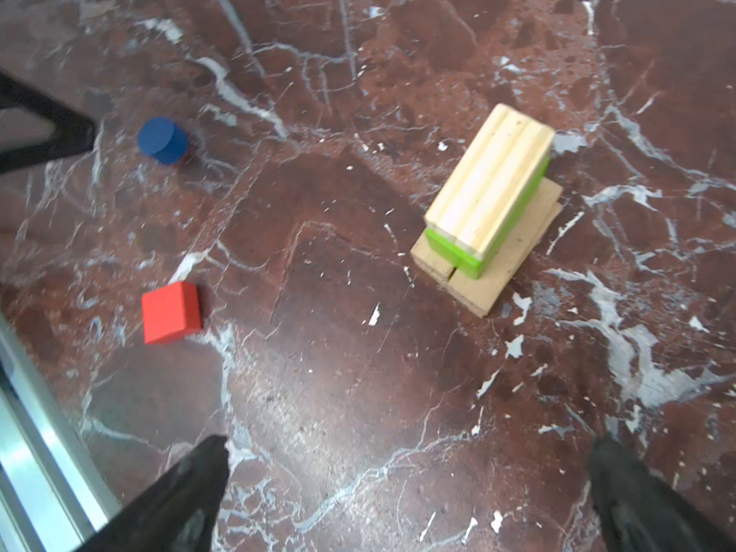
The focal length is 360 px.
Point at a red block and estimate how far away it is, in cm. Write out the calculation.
Pixel: (172, 303)
Edges: (167, 285), (174, 339)
Size in the image = sqrt((174 - 167)**2 + (339 - 285)**2) = 54 px
Actual size ~ 3.3 cm
Depth = focal length * actual size / size in the image = 360 * 3.3 / 54 = 22.0 cm
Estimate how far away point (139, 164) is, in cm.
28.4
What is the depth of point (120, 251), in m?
0.27
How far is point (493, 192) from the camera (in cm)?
15.2
